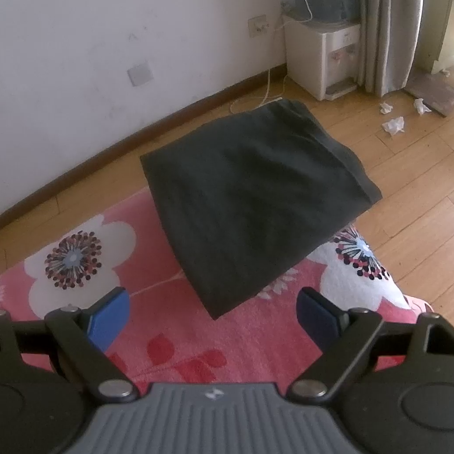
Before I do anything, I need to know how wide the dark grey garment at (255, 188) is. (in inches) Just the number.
10.2

